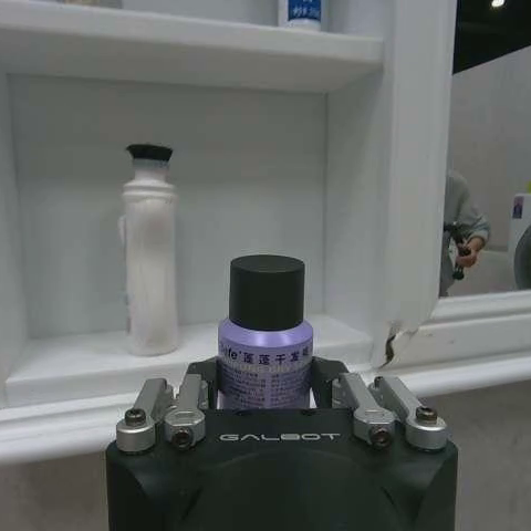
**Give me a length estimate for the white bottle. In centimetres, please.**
14.5 cm

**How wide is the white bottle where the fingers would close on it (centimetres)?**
3.5 cm

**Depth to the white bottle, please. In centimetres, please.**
29.5 cm

